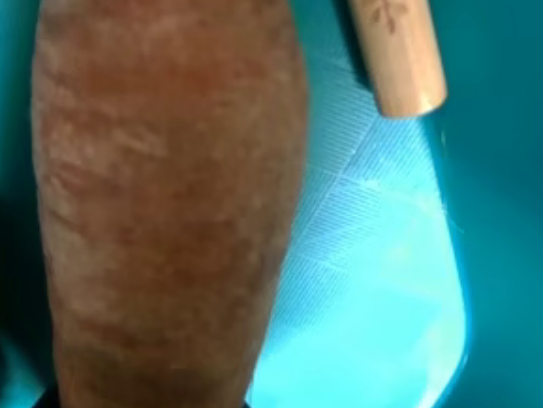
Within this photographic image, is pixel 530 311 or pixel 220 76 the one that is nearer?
pixel 220 76

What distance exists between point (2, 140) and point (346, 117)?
0.133ft

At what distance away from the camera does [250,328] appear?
64mm

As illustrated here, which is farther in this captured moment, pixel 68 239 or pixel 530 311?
pixel 530 311

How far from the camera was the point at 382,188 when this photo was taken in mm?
79

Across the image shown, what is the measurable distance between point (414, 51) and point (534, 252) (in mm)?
28

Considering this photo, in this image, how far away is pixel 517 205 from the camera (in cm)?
7.3

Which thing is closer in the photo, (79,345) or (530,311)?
(79,345)

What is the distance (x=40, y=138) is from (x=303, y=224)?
0.123 ft

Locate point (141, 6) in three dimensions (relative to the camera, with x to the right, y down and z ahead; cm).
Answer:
(-1.0, -1.6, 4.8)

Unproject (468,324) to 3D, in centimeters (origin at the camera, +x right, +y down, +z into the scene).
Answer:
(2.7, 1.7, 9.2)

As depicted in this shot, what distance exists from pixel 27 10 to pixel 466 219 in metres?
0.057

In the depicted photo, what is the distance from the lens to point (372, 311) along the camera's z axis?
0.090 m

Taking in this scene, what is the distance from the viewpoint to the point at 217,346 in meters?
0.062

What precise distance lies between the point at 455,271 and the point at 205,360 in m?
0.040

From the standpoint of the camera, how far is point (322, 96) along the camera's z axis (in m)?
0.072

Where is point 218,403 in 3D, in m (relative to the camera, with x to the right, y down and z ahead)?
(-0.006, 0.021, 0.066)

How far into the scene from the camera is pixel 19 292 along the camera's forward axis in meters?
0.080

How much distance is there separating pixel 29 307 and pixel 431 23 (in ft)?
0.202

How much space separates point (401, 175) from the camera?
7.9cm

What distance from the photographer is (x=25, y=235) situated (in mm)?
75
